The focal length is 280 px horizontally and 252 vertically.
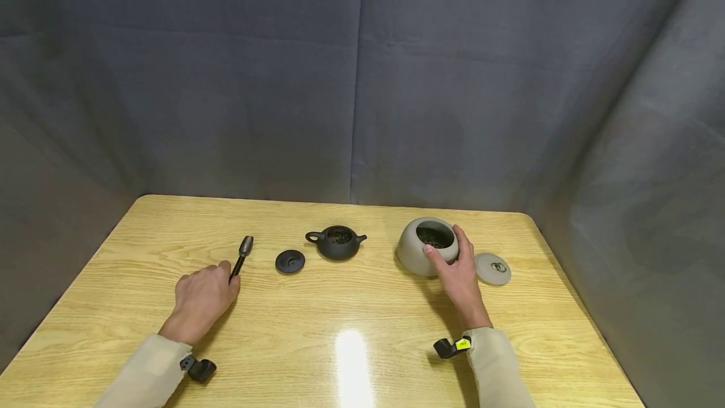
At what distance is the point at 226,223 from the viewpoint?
2.107 ft

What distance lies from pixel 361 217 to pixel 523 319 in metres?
0.401

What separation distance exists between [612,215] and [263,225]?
0.683m

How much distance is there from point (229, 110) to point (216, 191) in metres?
0.236

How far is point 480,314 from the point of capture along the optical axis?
454 millimetres

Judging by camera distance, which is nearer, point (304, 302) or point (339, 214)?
point (304, 302)

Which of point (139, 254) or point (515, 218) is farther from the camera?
point (515, 218)

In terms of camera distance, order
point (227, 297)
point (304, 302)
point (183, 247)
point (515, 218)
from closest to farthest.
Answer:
1. point (227, 297)
2. point (304, 302)
3. point (183, 247)
4. point (515, 218)

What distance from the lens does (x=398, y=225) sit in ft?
2.233

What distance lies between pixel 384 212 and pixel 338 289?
0.793ft

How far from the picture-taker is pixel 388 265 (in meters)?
0.608

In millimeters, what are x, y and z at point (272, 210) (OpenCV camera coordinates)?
(-211, 16, 684)

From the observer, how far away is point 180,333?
0.390 meters

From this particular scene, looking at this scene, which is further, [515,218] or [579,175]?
[515,218]

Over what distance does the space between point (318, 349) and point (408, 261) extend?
9.33 inches

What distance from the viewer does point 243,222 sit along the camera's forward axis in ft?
2.124

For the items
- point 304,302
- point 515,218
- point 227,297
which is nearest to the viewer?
point 227,297

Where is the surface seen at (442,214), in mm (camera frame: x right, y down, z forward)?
(207, 27, 719)

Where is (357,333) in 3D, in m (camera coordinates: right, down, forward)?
(-0.005, 0.249, 0.498)

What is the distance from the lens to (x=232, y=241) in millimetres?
609

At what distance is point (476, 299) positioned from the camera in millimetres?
473

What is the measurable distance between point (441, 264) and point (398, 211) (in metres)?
0.232

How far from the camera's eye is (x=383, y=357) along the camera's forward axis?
1.556 feet
